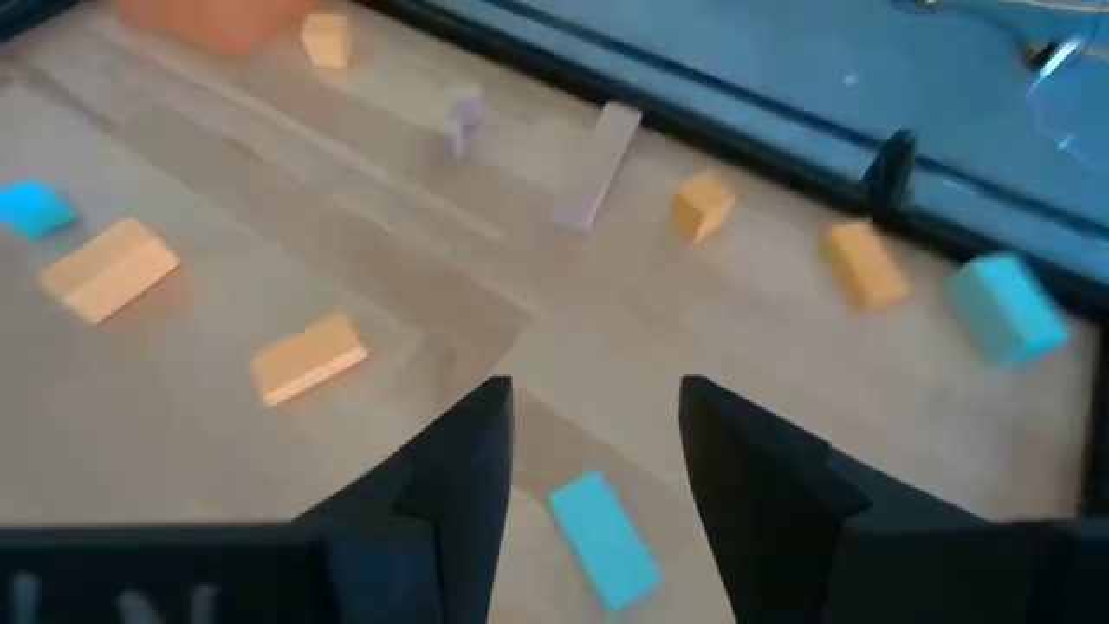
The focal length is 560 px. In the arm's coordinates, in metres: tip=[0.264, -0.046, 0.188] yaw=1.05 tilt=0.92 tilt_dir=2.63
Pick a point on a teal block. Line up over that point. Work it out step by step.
Teal block: pixel (603, 533)
Spot straight below the gripper: (577, 564)
Gap right in the picture ~ 0.013 m
Gap up in the picture ~ 0.014 m
Picture right, in the arm's axes = (cos(yaw), sin(yaw)) = (cos(1.05), sin(1.05)) = (0.498, 0.867)
Picture up, in the arm's axes = (-sin(yaw), cos(yaw)) = (-0.867, 0.498)
Move = gap right * picture right + gap up * picture up = 0.013 * (0.498, 0.867) + 0.014 * (-0.867, 0.498) = (-0.006, 0.018) m
New position = tip + move = (0.264, -0.046) + (-0.006, 0.018) = (0.258, -0.028) m
Distance to move = sqrt((-0.006)**2 + 0.018**2) = 0.019 m
Lined up before the move (within 0.02 m)? 0.019 < 0.02, so yes
